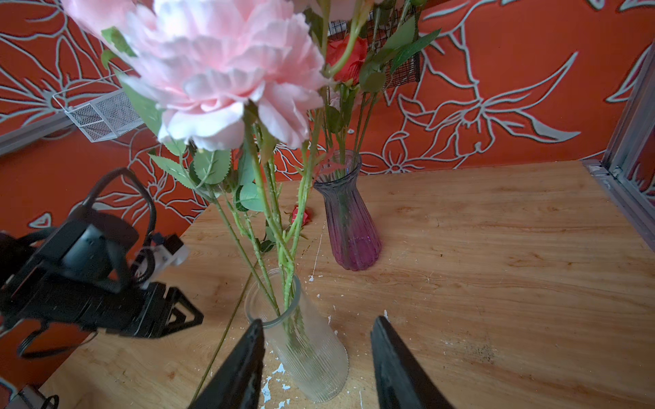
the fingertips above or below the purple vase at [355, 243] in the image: below
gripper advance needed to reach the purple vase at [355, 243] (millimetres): 294
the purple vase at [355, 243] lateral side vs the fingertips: right
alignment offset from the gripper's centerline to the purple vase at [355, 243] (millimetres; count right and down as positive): (74, 185)
